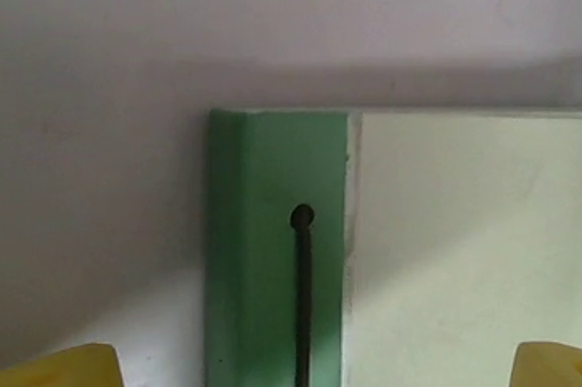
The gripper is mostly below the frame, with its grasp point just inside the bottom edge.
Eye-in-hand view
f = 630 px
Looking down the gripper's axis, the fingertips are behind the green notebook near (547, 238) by 40mm.
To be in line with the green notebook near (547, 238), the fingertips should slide 48mm right.
